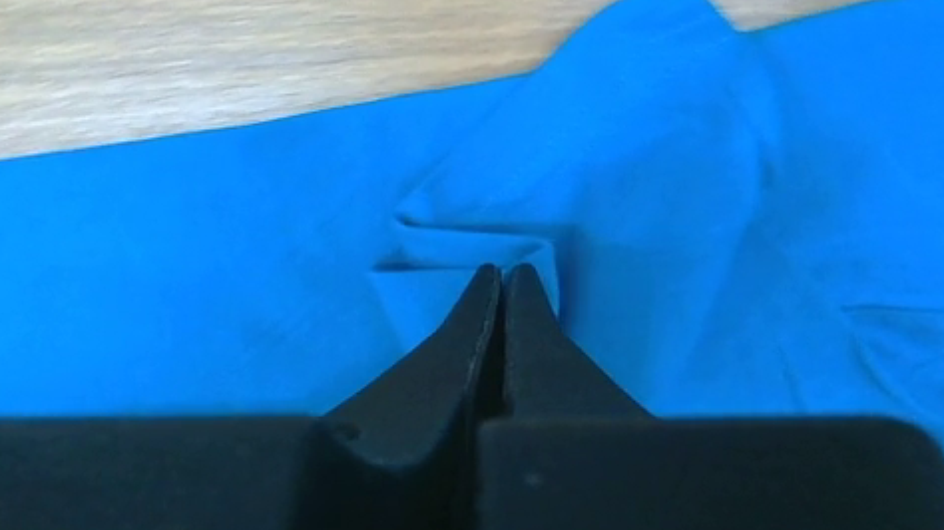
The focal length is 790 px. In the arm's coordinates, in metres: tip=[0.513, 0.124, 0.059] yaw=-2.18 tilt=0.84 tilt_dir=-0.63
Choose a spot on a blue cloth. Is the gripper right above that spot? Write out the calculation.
Blue cloth: pixel (887, 206)
Going straight down, the gripper lands at: (509, 265)
Offset right in the image ~ 0.088 m
Offset up in the image ~ 0.012 m
Image right, in the arm's axes = (cos(yaw), sin(yaw)) = (cos(-2.18), sin(-2.18)) = (-0.572, -0.820)
Image up, in the arm's axes = (-sin(yaw), cos(yaw)) = (0.820, -0.572)
Move = offset right * image right + offset up * image up = 0.088 * (-0.572, -0.820) + 0.012 * (0.820, -0.572) = (-0.040, -0.079) m
Target = tip + move = (0.513, 0.124) + (-0.040, -0.079) = (0.473, 0.045) m
Length of the move = sqrt((-0.040)**2 + (-0.079)**2) = 0.089 m
Lined up (within 0.02 m)? 0.089 >= 0.02, so no
